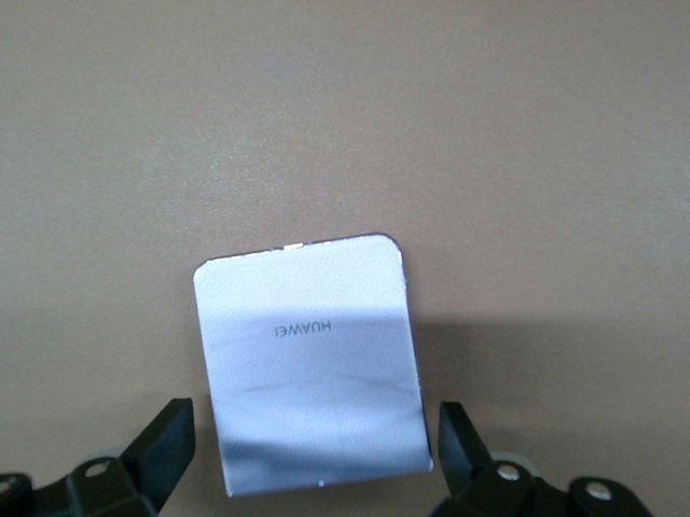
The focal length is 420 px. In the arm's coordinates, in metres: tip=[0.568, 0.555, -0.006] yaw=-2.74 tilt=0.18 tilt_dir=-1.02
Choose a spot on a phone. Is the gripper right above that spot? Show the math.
Phone: pixel (311, 361)
Where the gripper would land: (320, 411)
Error right in the image ≈ 0.000 m
Error up in the image ≈ 0.025 m
Image right, in the arm's axes = (cos(yaw), sin(yaw)) = (cos(-2.74), sin(-2.74)) = (-0.920, -0.391)
Image up, in the arm's axes = (-sin(yaw), cos(yaw)) = (0.391, -0.920)
Move = error right × image right + error up × image up = 0.000 × (-0.920, -0.391) + 0.025 × (0.391, -0.920) = (0.010, -0.023) m
New position = tip + move = (0.568, 0.555) + (0.010, -0.023) = (0.578, 0.532) m
Distance to move = √(0.010² + (-0.023)²) = 0.025 m
Lined up (within 0.02 m)? 0.025 ≥ 0.02, so no
